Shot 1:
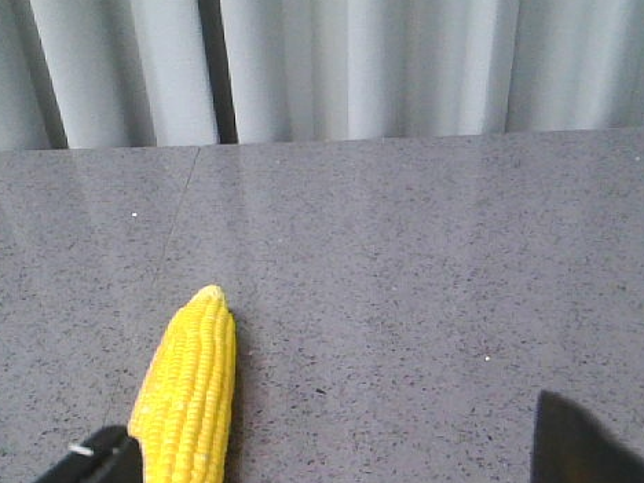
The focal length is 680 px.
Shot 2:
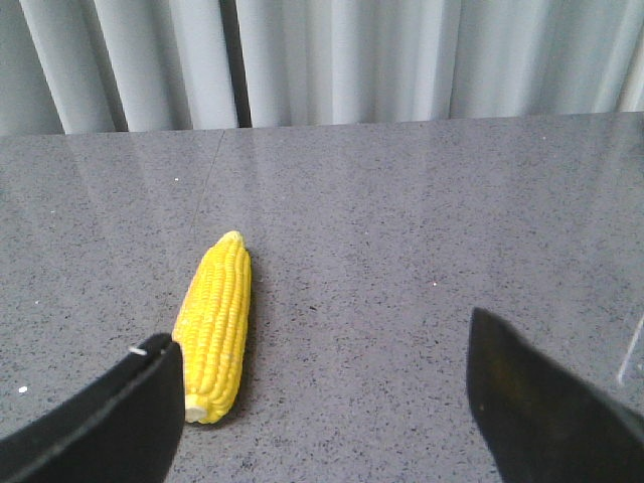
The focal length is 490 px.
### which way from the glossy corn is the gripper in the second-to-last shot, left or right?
right

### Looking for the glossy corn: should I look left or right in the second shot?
left

